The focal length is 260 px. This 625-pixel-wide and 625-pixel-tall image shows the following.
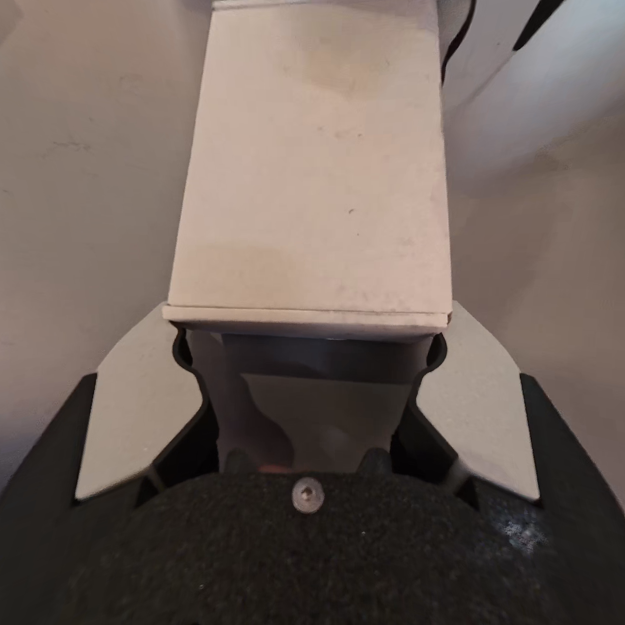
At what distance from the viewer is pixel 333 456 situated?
0.440 feet

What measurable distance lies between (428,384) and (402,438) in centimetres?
1.7

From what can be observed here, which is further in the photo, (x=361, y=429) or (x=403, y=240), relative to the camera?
(x=361, y=429)

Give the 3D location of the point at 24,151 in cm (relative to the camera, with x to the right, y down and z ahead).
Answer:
(-19.7, -11.1, 18.1)

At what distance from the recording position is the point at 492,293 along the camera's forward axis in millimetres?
152

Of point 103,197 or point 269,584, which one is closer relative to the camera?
point 269,584

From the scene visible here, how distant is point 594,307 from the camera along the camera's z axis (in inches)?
5.87

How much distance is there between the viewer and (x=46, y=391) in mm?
144

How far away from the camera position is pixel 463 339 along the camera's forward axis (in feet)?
0.304

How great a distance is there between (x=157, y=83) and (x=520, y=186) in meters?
0.262

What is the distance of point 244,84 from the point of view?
4.45 inches

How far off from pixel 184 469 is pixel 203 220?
0.277ft

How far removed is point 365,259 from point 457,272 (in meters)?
0.090

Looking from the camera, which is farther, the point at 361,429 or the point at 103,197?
the point at 103,197

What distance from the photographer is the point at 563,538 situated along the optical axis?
4.7cm

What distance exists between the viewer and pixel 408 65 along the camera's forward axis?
0.108 metres

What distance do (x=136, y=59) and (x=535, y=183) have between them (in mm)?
297

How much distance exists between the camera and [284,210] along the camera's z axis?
0.101 metres

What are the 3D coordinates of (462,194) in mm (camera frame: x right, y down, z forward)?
(96, -75, 167)

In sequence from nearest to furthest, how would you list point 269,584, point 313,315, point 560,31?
1. point 269,584
2. point 313,315
3. point 560,31

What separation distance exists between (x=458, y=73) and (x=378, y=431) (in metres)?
0.178

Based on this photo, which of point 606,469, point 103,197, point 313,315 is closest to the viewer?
point 313,315

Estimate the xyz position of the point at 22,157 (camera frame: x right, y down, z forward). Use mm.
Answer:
(-198, -106, 180)
